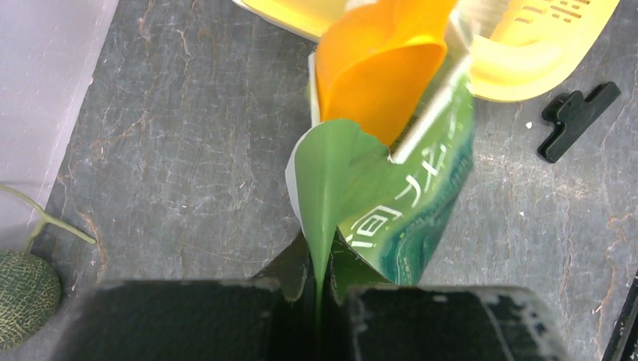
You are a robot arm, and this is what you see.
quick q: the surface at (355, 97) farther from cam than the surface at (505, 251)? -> No.
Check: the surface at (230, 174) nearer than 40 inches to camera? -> Yes.
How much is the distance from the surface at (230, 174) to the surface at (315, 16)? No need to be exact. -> 8 inches.
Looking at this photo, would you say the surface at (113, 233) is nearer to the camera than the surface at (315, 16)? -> No.
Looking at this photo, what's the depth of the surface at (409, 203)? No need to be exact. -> 7 inches.
